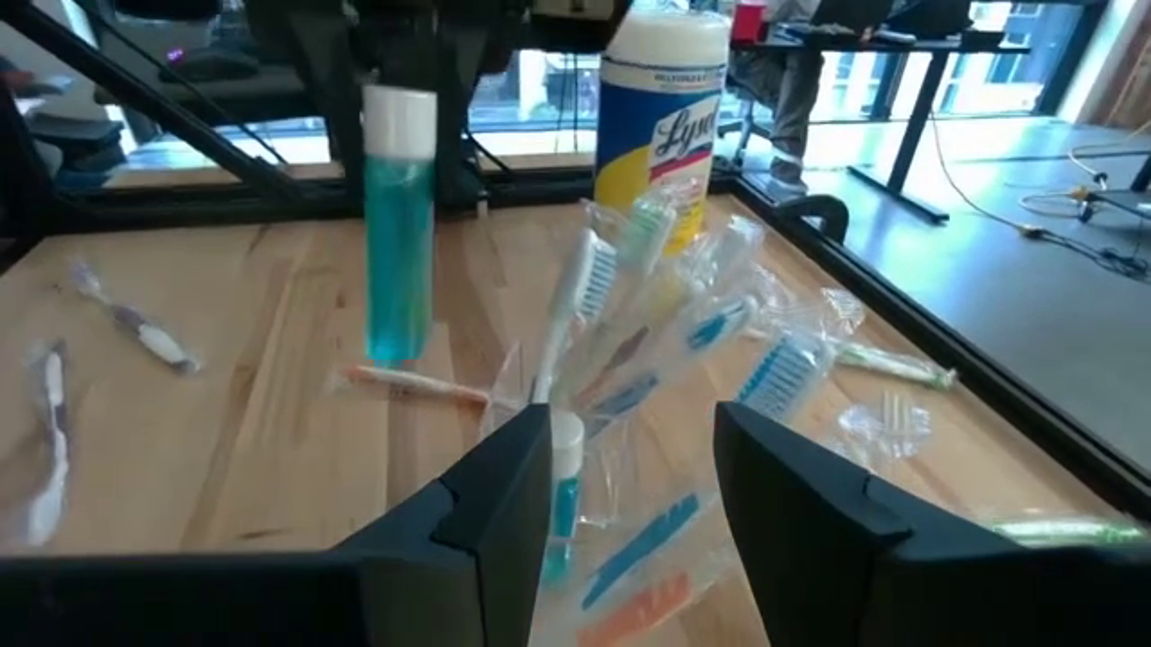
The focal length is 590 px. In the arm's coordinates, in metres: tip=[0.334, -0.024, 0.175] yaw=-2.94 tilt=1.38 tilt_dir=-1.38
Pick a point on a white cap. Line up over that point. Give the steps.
White cap: pixel (400, 124)
Spot straight below the gripper: below the picture
Error right in the picture ≈ -0.070 m
Error up in the picture ≈ 0.104 m
Picture right, in the arm's axes = (cos(yaw), sin(yaw)) = (cos(-2.94), sin(-2.94)) = (-0.980, -0.200)
Picture up, in the arm's axes = (-sin(yaw), cos(yaw)) = (0.200, -0.980)
Move = error right · picture right + error up · picture up = -0.070 · (-0.980, -0.200) + 0.104 · (0.200, -0.980) = (0.089, -0.088) m
New position = tip + move = (0.334, -0.024) + (0.089, -0.088) = (0.423, -0.112) m
Distance to move = √(0.089² + (-0.088)²) = 0.125 m
Lined up before the move (within 0.02 m)? 0.125 ≥ 0.02, so no
